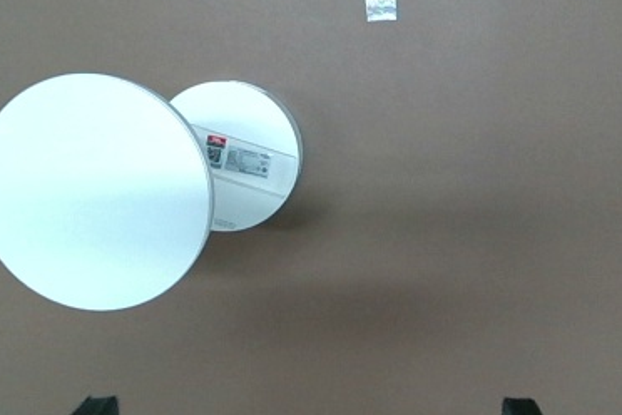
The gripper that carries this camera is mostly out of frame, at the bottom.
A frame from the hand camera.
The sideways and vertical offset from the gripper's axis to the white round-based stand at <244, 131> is 0.073 metres left and 0.061 metres up.
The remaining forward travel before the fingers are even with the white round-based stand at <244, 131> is 0.342 metres.
